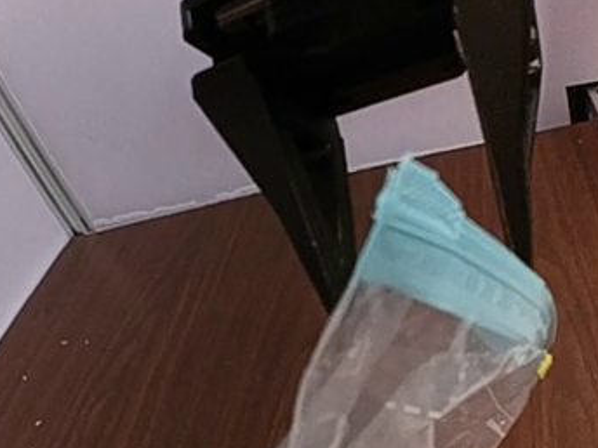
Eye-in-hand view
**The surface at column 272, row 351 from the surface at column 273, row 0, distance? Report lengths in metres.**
0.349 metres.

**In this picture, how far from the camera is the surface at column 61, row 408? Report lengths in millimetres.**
498 millimetres.

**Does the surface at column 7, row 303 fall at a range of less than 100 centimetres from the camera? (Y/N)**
Y.

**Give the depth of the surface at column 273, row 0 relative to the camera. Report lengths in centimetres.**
15.4 centimetres.

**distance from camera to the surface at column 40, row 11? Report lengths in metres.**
0.665 metres.

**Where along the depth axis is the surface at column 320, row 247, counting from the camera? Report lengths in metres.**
0.160 metres.

